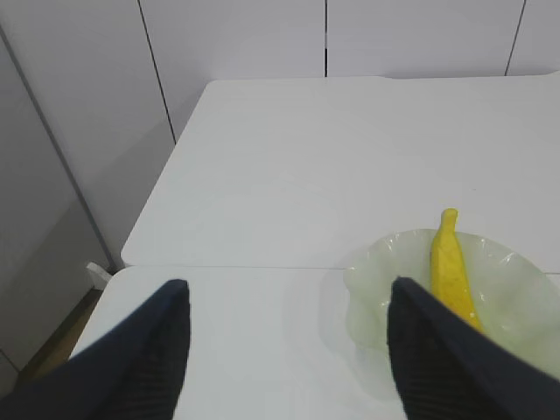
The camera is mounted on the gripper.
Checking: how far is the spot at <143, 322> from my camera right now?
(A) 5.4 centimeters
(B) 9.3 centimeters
B
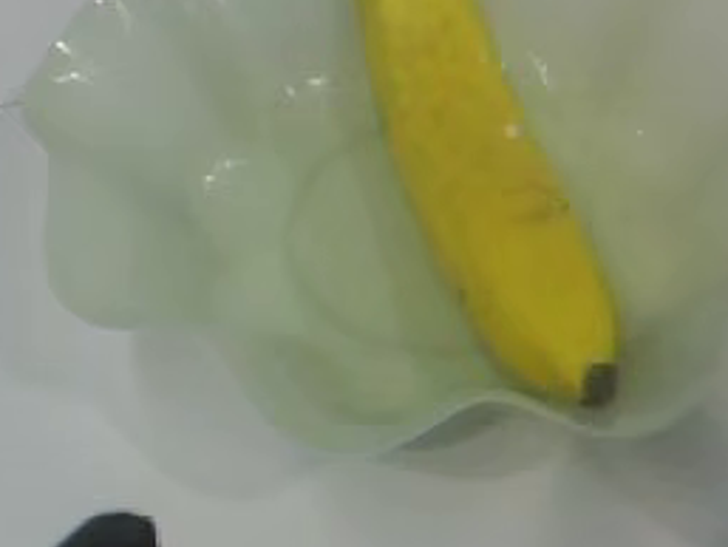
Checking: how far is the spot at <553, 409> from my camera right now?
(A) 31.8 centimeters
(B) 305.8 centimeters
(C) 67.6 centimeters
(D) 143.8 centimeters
A
